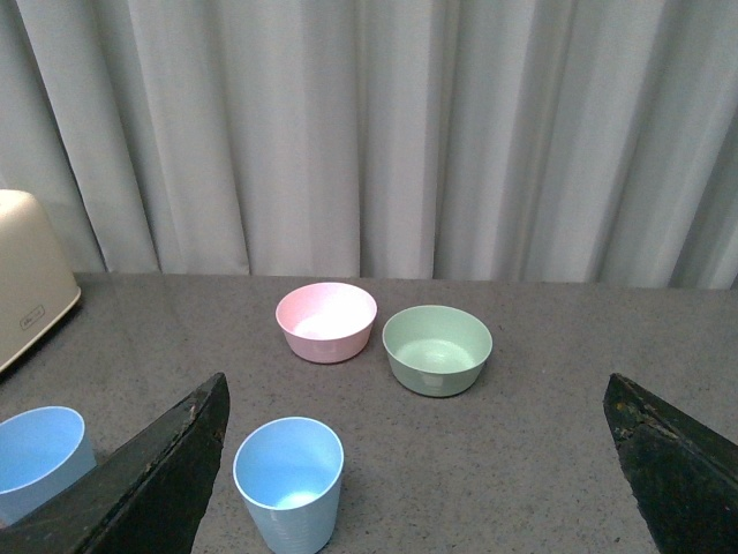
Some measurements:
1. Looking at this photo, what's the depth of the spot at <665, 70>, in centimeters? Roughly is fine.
58
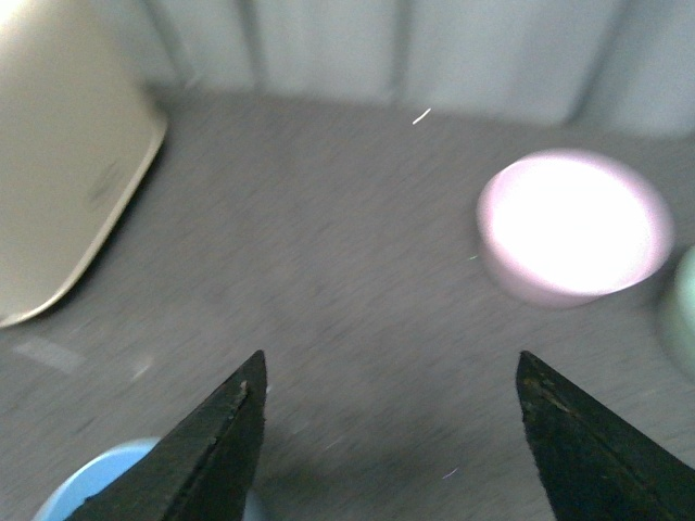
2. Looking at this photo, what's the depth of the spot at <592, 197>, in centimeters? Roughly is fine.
36
